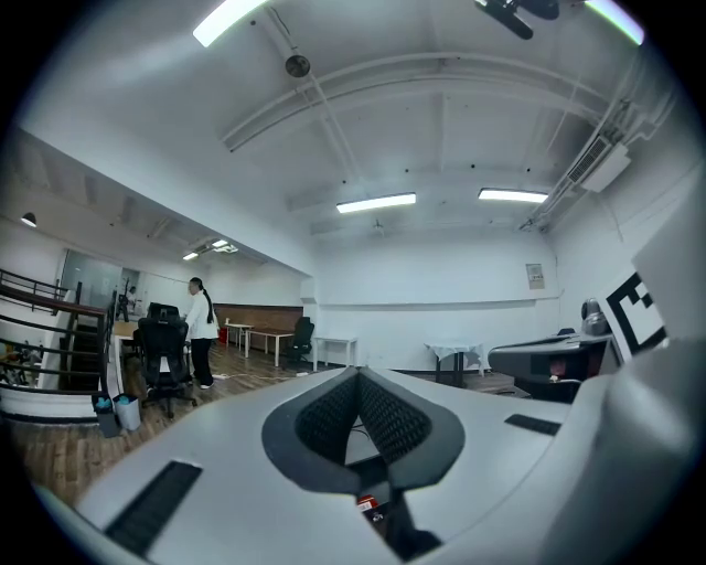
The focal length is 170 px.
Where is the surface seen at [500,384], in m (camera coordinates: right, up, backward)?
(2.707, -1.882, -2.281)

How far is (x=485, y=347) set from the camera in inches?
121.10

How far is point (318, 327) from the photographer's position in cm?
420.6

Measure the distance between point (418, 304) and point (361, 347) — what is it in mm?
1721

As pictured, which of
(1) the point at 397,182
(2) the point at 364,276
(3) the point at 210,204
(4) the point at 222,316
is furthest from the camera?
(4) the point at 222,316

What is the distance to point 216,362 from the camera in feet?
10.247

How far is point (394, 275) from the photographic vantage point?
12.791ft

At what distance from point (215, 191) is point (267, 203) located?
42.79 inches

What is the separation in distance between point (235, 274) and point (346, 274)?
4708 millimetres

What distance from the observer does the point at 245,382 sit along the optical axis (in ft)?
8.163

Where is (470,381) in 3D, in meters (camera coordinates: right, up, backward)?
(2.296, -1.946, -2.709)

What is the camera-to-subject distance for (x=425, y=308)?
3636 millimetres

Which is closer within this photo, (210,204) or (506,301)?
(210,204)

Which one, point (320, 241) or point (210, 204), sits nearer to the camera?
point (210, 204)

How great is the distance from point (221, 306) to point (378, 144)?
7.645 metres

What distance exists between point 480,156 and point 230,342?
8.748 meters

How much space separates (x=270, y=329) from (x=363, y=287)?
3.083 m

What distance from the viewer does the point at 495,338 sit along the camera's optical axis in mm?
3031

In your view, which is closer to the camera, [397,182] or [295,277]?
[397,182]

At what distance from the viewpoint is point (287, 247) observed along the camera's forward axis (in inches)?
134.82

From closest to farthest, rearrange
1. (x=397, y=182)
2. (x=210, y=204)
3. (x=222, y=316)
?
(x=210, y=204) < (x=397, y=182) < (x=222, y=316)

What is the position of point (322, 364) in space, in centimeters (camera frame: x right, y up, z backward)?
(-88.5, -209.4, -408.7)

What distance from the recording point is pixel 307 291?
427.3 cm
